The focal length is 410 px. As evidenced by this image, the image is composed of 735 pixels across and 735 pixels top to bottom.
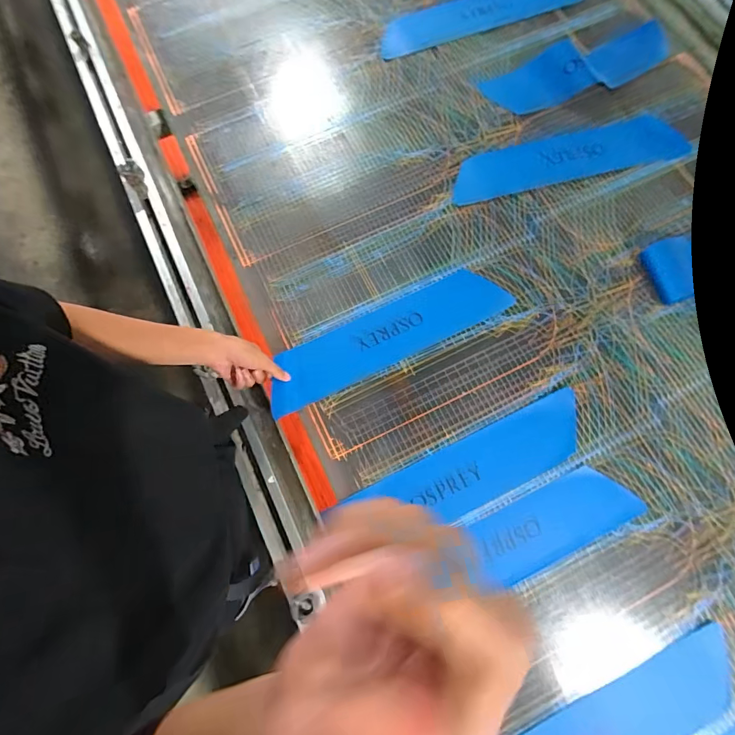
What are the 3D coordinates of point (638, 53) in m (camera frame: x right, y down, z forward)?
(0.635, -0.738, 0.951)

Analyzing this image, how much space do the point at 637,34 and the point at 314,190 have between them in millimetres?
880

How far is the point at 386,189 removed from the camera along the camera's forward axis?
820 millimetres

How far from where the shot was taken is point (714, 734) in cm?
57.5

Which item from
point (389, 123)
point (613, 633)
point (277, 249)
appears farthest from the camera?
point (389, 123)

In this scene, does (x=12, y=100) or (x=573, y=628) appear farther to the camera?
(x=12, y=100)

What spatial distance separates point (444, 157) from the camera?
84.4cm

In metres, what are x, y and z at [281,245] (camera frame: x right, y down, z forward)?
(-0.166, -0.236, 0.784)

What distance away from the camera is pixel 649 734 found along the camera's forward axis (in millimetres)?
583

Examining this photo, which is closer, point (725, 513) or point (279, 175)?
point (725, 513)

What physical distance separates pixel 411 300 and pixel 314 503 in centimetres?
39.3

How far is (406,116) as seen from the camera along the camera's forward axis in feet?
2.894

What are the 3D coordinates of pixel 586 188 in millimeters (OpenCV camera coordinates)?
(447, -364, 826)

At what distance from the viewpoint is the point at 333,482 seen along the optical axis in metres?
0.662

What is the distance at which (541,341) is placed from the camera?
73.1 cm

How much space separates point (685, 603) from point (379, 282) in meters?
0.713

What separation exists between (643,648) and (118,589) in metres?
0.720

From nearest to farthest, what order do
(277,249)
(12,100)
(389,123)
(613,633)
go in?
(613,633), (277,249), (389,123), (12,100)

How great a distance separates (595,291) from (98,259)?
1.949 meters

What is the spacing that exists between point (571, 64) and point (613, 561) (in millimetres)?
968

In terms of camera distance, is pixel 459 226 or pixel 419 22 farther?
pixel 419 22

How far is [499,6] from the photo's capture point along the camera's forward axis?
100.3cm

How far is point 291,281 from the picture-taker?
76.3 cm
